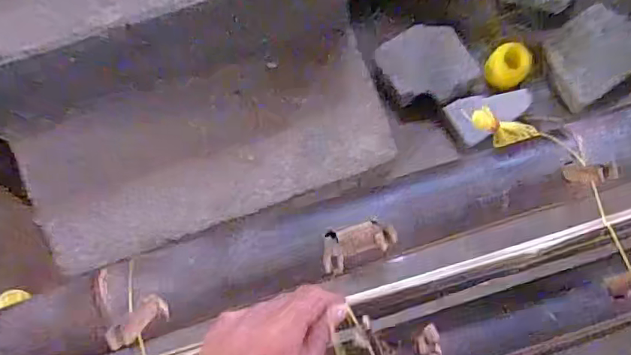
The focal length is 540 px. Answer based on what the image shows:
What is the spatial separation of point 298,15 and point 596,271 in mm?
860

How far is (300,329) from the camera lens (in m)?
0.33

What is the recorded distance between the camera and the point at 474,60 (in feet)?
4.46

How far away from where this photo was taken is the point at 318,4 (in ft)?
3.62

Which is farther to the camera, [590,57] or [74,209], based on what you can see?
[590,57]

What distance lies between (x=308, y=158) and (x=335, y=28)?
270 millimetres

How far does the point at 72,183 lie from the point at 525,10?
1.12 metres

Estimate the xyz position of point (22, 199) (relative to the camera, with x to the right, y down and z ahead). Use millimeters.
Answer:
(-583, 50, 1159)

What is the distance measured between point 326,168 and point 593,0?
785mm

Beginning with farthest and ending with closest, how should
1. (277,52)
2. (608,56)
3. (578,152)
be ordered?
1. (608,56)
2. (277,52)
3. (578,152)

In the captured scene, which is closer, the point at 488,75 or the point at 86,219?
the point at 86,219

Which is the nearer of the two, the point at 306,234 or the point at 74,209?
the point at 306,234

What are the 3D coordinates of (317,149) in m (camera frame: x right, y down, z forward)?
(0.007, -0.058, 1.168)

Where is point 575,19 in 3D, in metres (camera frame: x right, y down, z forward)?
(0.650, -0.392, 1.327)

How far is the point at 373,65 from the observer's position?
1337 mm

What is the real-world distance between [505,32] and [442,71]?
0.20 m

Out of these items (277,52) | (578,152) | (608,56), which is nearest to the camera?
(578,152)

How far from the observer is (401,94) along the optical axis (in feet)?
4.37

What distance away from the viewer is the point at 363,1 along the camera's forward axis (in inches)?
51.71

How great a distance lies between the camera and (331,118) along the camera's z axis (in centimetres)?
115.2

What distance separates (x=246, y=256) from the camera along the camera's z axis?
0.40m

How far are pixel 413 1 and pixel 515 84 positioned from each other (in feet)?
1.06

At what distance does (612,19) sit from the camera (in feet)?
4.22
